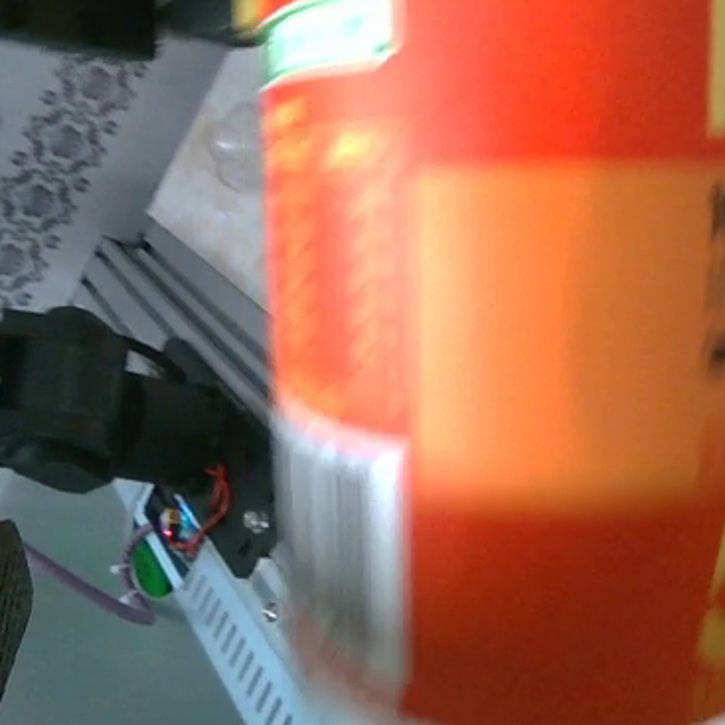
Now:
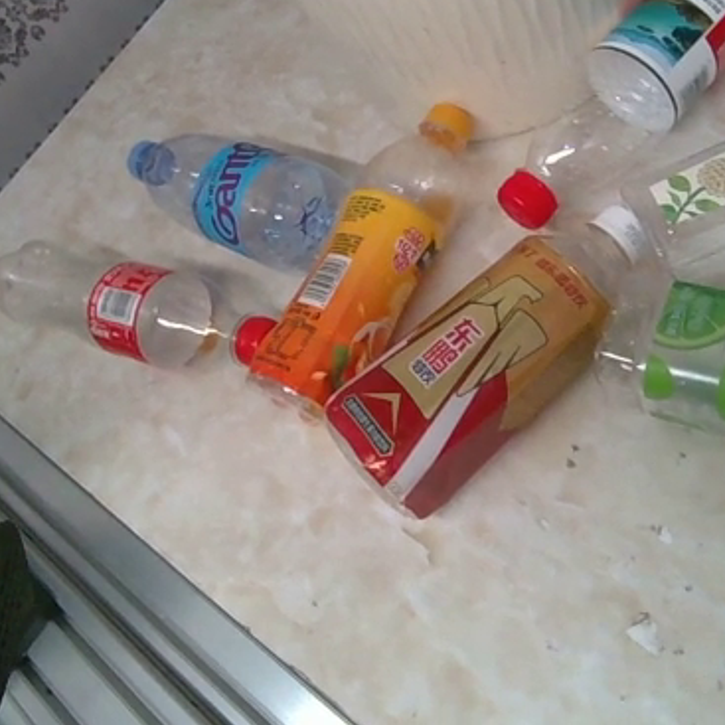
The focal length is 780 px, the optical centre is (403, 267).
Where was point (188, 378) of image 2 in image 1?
hidden
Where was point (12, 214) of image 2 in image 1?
[233, 89]
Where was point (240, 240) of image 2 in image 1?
hidden
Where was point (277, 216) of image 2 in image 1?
hidden
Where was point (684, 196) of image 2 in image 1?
out of view
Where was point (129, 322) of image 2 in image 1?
hidden
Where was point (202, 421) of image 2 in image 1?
hidden
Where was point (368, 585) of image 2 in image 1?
hidden
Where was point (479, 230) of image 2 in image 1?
out of view
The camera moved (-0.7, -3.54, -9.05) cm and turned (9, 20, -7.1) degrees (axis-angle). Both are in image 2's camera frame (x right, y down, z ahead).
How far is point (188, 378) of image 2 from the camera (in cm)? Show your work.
In image 1: hidden, so can't triangulate
Depth ≈ 50.3 cm
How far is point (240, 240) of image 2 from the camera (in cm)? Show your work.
In image 1: hidden, so can't triangulate
Depth ≈ 47.7 cm
